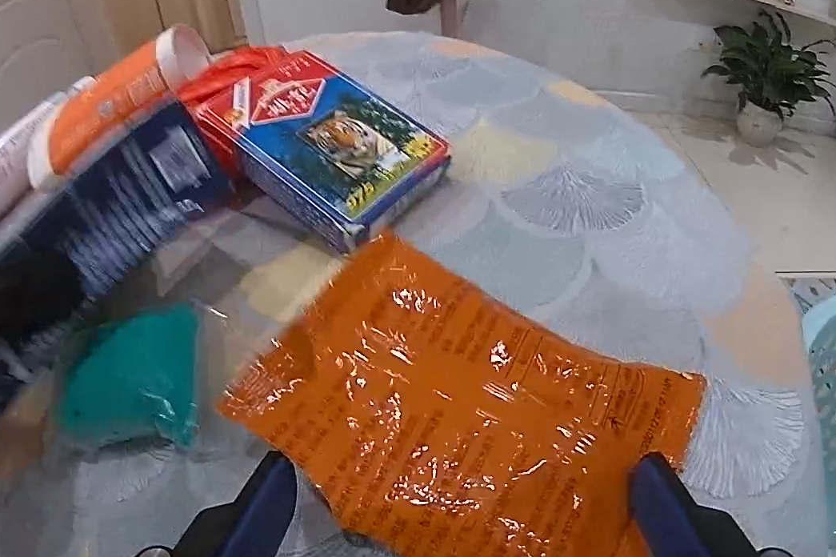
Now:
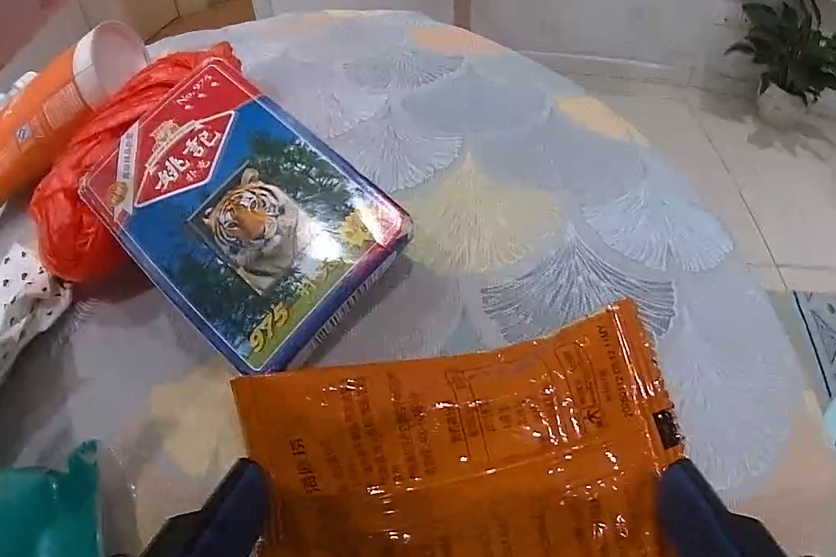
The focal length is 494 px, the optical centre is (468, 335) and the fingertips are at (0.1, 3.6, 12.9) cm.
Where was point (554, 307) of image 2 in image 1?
[554, 198]
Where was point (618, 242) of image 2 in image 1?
[600, 164]
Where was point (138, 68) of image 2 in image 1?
[209, 63]
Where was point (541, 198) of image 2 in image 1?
[540, 142]
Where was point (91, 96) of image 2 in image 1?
[172, 79]
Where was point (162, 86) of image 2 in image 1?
[245, 67]
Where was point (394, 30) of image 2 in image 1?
[414, 43]
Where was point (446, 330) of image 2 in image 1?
[479, 215]
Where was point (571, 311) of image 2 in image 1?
[568, 201]
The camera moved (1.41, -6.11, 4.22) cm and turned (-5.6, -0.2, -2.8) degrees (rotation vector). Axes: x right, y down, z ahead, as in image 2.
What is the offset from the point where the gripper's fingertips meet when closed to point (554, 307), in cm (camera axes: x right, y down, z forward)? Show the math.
Match in image 1: (554, 198)
Lens distortion: small
Corrected for the turn = (554, 198) rotated by (5.6, 0.2, 2.8) degrees = (567, 149)
Shift in y = 149 - 307 = -158 px
Pixels from centre = 149 - 335 = -186 px
Depth = (focal length × move down - pixels from centre × move ahead) / shift = (494 × (-6.11) - (-186) × 4.22) / (-158) = (-3018.34 - (-784.92)) / (-158) = -2233.42 / (-158) = 14.1 cm
Right of the camera = (x - centre x) × depth / focal length = (554 - 468) × 14.1 / 494 = 2.5 cm
Down from the camera = (y - centre y) × depth / focal length = (307 - 335) × 14.1 / 494 = -0.8 cm
From the fingertips = (right, down, depth) - fingertips = (2.5, -0.8, 14.1) - (0.1, 3.6, 12.9) = (2.4, -4.4, 1.2) cm
Between the fingers? no
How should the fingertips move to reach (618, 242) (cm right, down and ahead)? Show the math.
Match in image 1: (600, 164)
Lens distortion: too large to triangulate
Depth ≈ 14.9 cm
Right of the camera ≈ 4.8 cm
Down from the camera ≈ -2.9 cm
From the fingertips = (right, down, depth) - fingertips = (4.8, -2.9, 14.9) - (0.1, 3.6, 12.9) = (4.7, -6.5, 2.0) cm
Between the fingers? no
